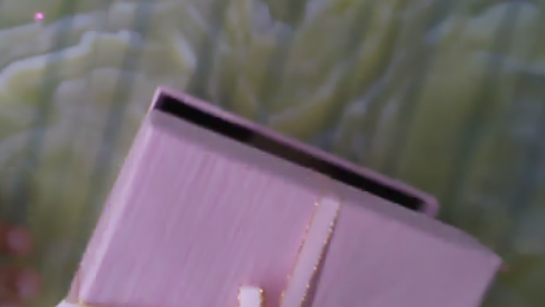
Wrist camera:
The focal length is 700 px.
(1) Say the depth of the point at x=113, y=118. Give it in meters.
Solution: From the viewpoint of this photo, the point at x=113, y=118 is 0.396 m away.
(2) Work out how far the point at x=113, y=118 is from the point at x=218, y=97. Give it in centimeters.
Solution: distance from the point at x=113, y=118 to the point at x=218, y=97 is roughly 6.1 cm
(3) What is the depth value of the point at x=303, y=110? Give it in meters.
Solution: The distance between the lens and the point at x=303, y=110 is 0.399 m.
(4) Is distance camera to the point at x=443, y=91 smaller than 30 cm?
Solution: No
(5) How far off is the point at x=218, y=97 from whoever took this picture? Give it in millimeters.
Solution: From the viewpoint of this photo, the point at x=218, y=97 is 397 mm away.
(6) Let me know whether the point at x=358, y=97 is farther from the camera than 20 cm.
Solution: Yes
